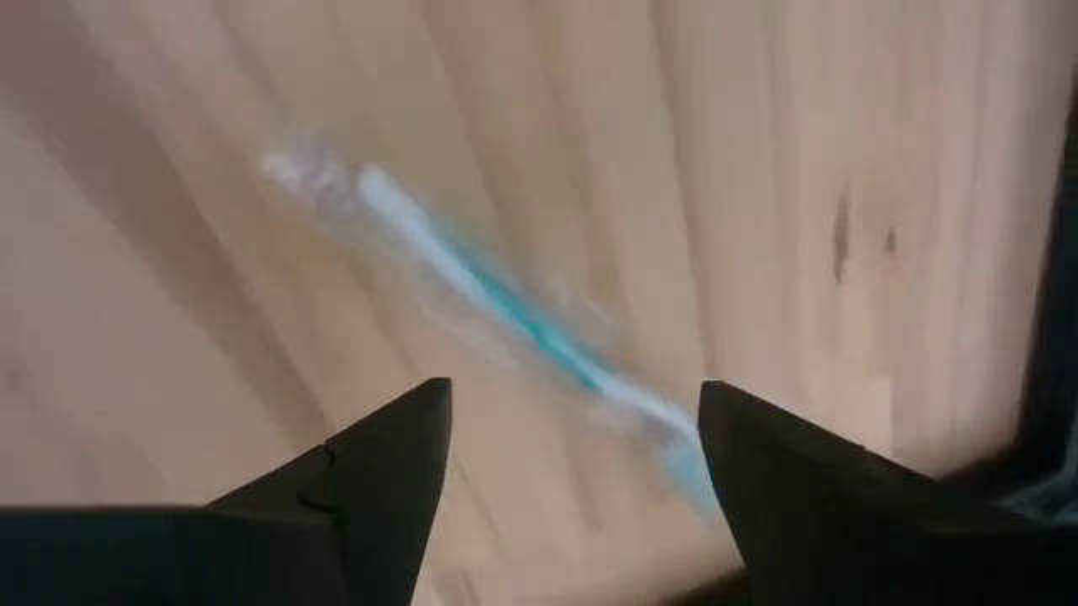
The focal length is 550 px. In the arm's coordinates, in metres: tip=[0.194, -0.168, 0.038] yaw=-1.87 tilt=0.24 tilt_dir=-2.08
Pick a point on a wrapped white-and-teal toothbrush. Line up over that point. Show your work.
Wrapped white-and-teal toothbrush: pixel (489, 303)
Where the gripper would land: (528, 298)
Gap right in the picture ≈ -0.011 m
Gap up in the picture ≈ 0.000 m
Picture right, in the arm's axes = (cos(yaw), sin(yaw)) = (cos(-1.87), sin(-1.87)) = (-0.295, -0.956)
Picture up, in the arm's axes = (-sin(yaw), cos(yaw)) = (0.956, -0.295)
Move = gap right · picture right + gap up · picture up = -0.011 · (-0.295, -0.956) + 0.000 · (0.956, -0.295) = (0.003, 0.011) m
Target = tip + move = (0.194, -0.168) + (0.003, 0.011) = (0.197, -0.157) m
Length of the move = √(0.003² + 0.011²) = 0.011 m
Already lined up (within 0.02 m)? 0.011 < 0.02, so yes
